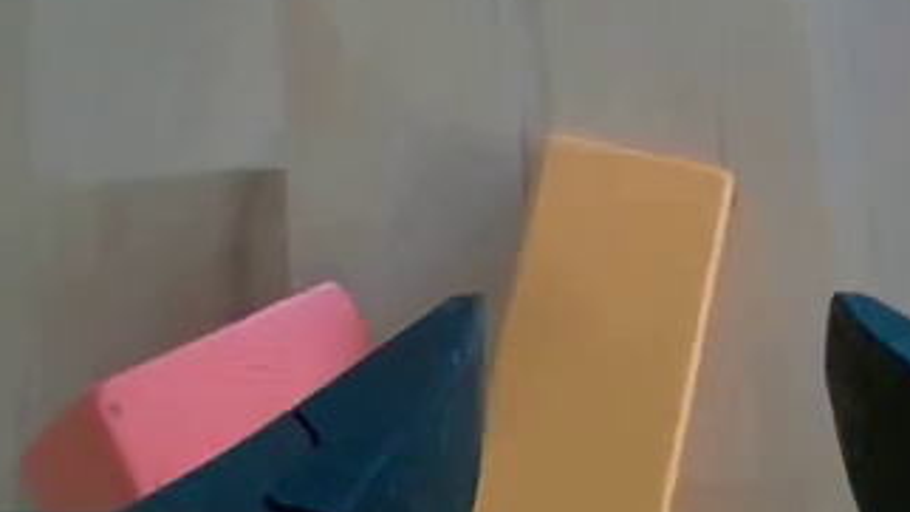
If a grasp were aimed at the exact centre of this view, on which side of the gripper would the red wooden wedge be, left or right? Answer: Left
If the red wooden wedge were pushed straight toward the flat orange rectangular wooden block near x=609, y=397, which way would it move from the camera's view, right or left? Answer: Right
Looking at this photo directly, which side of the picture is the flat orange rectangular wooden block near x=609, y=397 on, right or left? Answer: Right
